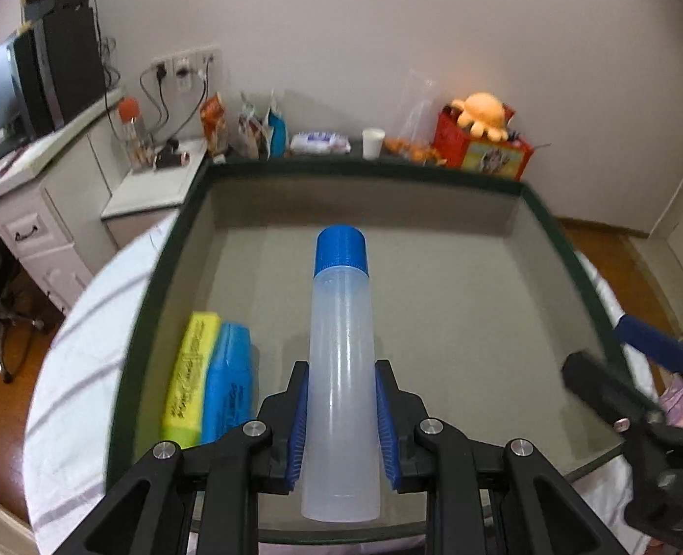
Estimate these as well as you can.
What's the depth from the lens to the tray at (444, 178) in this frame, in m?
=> ~0.232 meters
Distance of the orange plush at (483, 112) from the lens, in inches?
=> ~31.8 inches
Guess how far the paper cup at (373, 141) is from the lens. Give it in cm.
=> ~91.3 centimeters
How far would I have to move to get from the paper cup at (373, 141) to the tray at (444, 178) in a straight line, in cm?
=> ~77.0 centimeters
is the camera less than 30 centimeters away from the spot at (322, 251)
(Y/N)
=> Y
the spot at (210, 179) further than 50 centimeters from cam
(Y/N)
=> N
